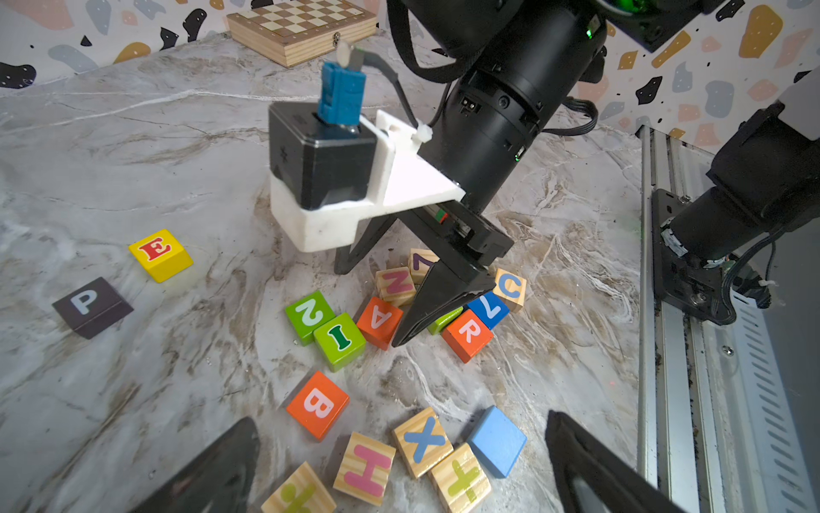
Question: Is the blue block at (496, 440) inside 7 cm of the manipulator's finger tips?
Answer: no

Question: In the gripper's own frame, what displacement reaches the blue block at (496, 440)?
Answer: 6.2 cm to the right, 9.8 cm down and 6.2 cm forward

